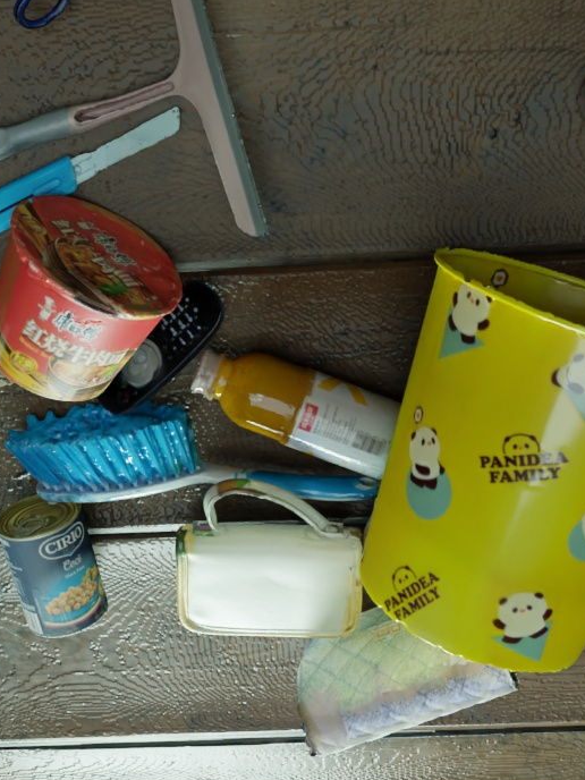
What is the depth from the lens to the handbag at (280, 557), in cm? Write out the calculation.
Opposite edges: (175, 558), (361, 558)
Actual size across the line of sight: about 16.2 cm
Apparent size = 361 - 175 = 186 px
Focal length: about 1040 px
Distance = focal length * actual size / apparent size = 1040 * 16.2 / 186 = 90.6 cm
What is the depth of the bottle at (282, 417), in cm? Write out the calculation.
Opposite edges: (195, 370), (390, 444)
Actual size across the line of sight: about 17.3 cm
Apparent size = sqrt((390 - 195)^2 + (444 - 370)^2) = 209 px
Distance = focal length * actual size / apparent size = 1040 * 17.3 / 209 = 86.1 cm
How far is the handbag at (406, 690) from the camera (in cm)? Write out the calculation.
Opposite edges: (306, 742), (511, 673)
Actual size across the line of sight: about 19.4 cm
Apparent size = sqrt((511 - 306)^2 + (742 - 673)^2) = 216 px
Distance = focal length * actual size / apparent size = 1040 * 19.4 / 216 = 93.4 cm
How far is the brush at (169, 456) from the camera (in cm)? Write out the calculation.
Opposite edges: (35, 480), (378, 482)
Actual size across the line of sight: about 29.2 cm
Apparent size = sqrt((378 - 35)^2 + (482 - 480)^2) = 343 px
Distance = focal length * actual size / apparent size = 1040 * 29.2 / 343 = 88.5 cm
